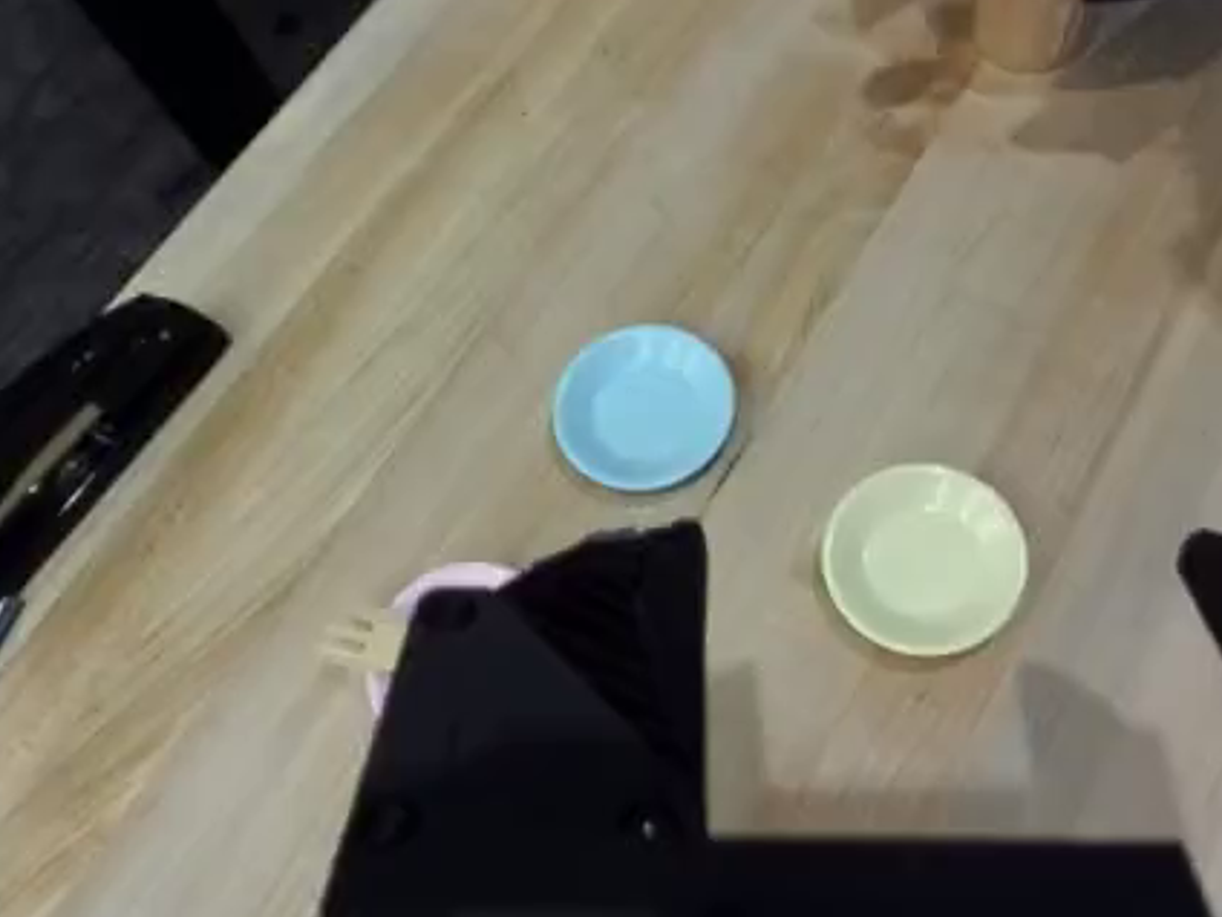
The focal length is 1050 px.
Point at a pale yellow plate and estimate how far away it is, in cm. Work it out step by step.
Position in the image: (929, 557)
Endpoints: (819, 559), (1027, 559)
Apparent size = 1027 - 819 = 208 px
True size: about 8.1 cm
Distance from the camera = focal length * true size / apparent size = 1050 * 8.1 / 208 = 40.9 cm
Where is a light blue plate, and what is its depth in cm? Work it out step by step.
Position in the image: (644, 410)
Endpoints: (551, 408), (736, 408)
Apparent size = 736 - 551 = 185 px
True size: about 8.0 cm
Distance from the camera = focal length * true size / apparent size = 1050 * 8.0 / 185 = 45.4 cm
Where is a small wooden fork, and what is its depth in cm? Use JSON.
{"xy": [355, 638], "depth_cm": 43.6}
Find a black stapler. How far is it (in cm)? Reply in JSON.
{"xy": [41, 471], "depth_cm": 45.4}
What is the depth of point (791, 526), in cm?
43.5
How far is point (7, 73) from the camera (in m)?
1.825
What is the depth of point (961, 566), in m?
0.417
